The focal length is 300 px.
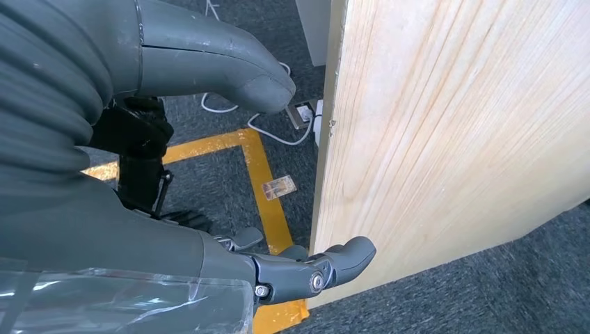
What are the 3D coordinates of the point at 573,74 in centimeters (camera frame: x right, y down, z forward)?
(20.1, -7.0, 21.3)

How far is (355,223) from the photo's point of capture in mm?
319

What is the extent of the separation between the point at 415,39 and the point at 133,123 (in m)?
0.356

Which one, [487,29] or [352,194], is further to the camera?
[352,194]

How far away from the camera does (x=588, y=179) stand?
465mm

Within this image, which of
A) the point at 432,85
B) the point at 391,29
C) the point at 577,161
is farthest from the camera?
the point at 577,161

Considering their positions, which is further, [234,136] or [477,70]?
[234,136]

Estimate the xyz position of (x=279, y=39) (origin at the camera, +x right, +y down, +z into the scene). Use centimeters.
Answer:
(-5.7, -51.4, 116.6)

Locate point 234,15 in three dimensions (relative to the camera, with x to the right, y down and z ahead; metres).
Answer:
(-0.244, -0.642, 1.229)

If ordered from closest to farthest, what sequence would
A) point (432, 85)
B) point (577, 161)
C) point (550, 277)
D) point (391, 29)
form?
point (391, 29), point (432, 85), point (577, 161), point (550, 277)

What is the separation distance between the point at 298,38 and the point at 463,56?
1107 mm

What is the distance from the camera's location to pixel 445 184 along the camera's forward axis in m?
0.309

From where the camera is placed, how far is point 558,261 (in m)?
0.732

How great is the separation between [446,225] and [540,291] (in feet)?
1.575

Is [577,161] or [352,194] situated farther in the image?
[577,161]

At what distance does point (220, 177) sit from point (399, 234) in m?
0.568

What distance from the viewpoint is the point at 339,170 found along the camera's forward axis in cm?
22.2

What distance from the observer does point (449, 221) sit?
1.409ft

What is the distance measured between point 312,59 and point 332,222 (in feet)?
3.063

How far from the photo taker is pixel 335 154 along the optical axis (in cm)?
20.4

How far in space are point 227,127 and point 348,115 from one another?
80.7 centimetres

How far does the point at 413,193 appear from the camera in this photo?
11.93 inches

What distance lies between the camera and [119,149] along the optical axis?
0.414 meters
